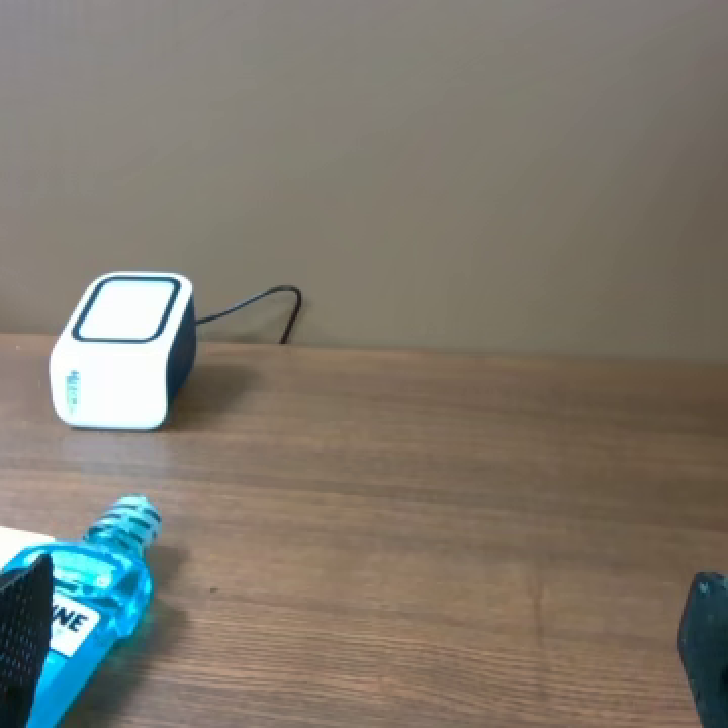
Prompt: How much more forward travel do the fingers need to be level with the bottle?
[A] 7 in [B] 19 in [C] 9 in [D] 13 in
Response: A

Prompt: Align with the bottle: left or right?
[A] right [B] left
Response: B

